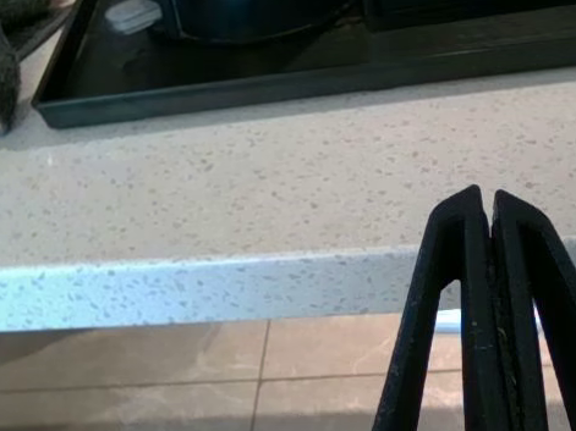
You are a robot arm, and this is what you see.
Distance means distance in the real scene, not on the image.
Operator: how far between the spot at pixel column 187, row 307 and the spot at pixel column 245, row 294
Robot: Approximately 0.03 m.
Operator: does the camera sit more than 2 m from the spot at pixel column 343, row 410
Robot: No.
Operator: How far into the scene is the spot at pixel column 16, row 408, counting from the camera?
Robot: Maybe 1.51 m.
